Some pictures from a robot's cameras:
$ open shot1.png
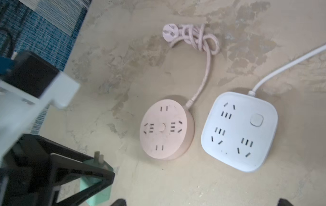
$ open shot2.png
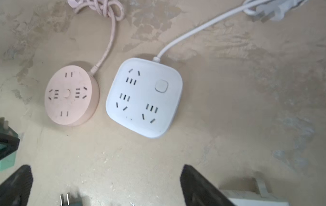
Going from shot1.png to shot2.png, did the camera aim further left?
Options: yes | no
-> no
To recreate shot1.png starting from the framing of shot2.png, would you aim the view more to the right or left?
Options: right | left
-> left
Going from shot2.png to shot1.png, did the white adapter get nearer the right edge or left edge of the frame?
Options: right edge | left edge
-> right edge
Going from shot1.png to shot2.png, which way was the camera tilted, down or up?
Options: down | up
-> down
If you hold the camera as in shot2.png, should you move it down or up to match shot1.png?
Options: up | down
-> up
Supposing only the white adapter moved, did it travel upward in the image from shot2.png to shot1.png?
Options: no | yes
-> no
